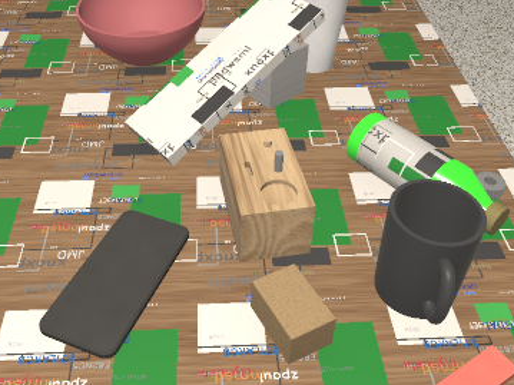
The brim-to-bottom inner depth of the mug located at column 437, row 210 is 9 centimeters.
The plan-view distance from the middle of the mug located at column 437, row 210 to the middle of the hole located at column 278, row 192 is 13 centimeters.
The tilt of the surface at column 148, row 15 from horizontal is 50°.
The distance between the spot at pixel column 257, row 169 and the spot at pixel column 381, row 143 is 14 centimeters.
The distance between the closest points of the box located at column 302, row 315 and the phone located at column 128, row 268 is 8 centimeters.
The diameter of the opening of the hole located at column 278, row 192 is 3 centimeters.
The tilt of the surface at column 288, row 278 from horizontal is 0°.
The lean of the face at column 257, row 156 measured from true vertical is 89°.
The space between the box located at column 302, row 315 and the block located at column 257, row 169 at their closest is 4 centimeters.
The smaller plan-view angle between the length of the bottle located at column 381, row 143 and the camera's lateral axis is 49°.
